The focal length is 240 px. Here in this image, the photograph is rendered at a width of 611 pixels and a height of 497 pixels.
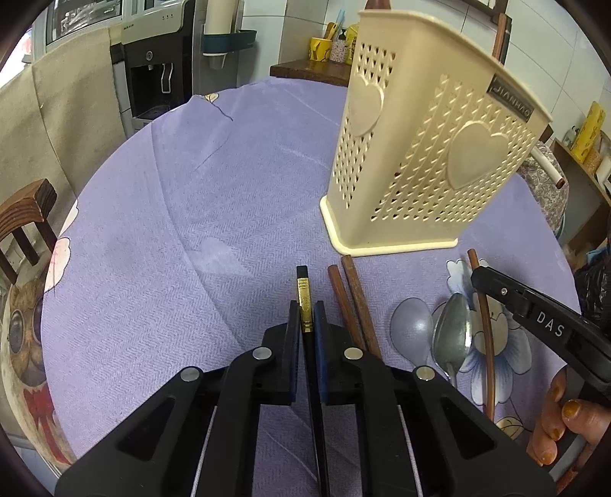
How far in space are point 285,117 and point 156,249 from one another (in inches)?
9.56

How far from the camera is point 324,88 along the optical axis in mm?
397

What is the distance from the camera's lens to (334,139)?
27.0cm

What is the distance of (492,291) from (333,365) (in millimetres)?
137

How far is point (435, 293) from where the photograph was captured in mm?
161

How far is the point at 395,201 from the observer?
5.29 inches

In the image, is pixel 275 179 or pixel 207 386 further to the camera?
pixel 275 179

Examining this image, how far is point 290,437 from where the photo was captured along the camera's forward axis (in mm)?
94

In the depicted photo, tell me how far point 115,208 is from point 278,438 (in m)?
0.220

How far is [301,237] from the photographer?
17.3 centimetres

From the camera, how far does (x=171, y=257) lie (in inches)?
5.74

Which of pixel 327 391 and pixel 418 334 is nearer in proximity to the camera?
pixel 327 391

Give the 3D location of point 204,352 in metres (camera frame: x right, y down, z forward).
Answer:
(-0.057, 0.059, 0.114)

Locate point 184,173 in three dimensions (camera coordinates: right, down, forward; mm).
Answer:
(-116, -71, 197)

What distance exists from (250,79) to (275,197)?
77.0 cm

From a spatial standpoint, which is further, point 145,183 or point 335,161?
point 145,183

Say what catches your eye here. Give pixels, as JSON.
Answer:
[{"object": "black chopstick", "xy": [302, 294]}]

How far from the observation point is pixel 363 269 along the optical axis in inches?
6.49
